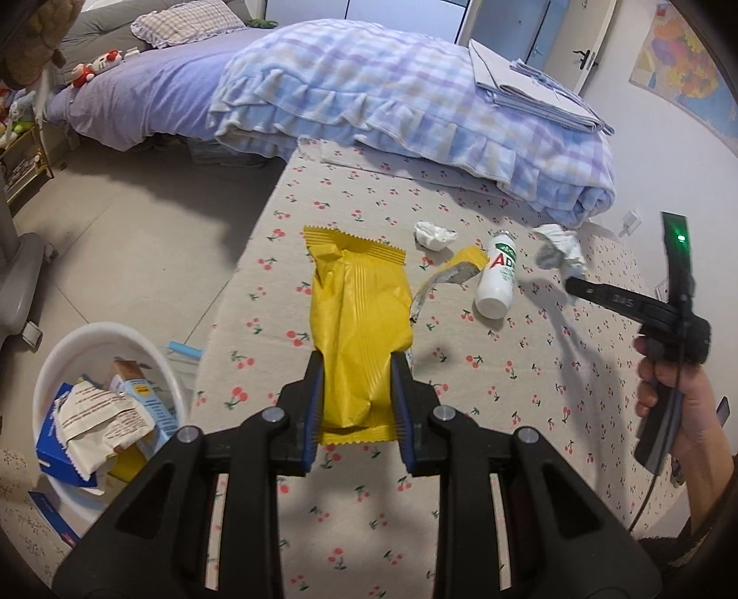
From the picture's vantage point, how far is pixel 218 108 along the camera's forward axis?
363 millimetres

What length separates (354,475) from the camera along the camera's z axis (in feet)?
0.529

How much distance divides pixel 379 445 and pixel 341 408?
0.331ft

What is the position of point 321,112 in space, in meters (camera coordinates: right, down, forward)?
(-0.053, -0.256, 0.350)

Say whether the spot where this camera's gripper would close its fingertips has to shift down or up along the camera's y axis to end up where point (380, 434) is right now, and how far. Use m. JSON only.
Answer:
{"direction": "down", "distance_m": 0.024}

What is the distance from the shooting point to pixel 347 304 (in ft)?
0.408

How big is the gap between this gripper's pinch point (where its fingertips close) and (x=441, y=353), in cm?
12.0

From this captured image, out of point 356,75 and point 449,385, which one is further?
point 356,75

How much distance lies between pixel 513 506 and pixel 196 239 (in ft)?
2.442

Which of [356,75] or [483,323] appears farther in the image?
[356,75]

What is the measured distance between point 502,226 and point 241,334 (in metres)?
0.349

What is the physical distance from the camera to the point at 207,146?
72.0 centimetres

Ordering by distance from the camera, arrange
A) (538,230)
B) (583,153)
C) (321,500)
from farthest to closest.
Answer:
1. (583,153)
2. (538,230)
3. (321,500)

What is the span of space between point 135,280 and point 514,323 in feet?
2.416

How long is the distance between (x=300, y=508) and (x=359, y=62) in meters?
0.508

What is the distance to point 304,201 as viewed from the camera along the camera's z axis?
29.7 centimetres

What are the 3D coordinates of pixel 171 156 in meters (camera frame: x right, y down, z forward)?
(-0.684, -0.491, 0.795)

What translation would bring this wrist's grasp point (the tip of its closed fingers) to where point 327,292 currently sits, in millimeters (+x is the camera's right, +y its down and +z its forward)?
(-13, -34, -2)

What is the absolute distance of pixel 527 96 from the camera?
0.889ft

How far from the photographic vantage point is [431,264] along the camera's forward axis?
282mm

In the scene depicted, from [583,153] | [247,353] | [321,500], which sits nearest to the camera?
[321,500]

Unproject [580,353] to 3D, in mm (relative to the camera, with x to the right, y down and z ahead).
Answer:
(264, 76, 256)

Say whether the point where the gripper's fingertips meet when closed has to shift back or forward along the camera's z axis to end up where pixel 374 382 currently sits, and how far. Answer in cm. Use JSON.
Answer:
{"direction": "back", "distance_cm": 2.4}

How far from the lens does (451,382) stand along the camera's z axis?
8.40 inches

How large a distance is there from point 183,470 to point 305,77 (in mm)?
454

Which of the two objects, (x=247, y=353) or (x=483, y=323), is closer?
(x=247, y=353)

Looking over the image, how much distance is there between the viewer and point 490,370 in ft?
0.742
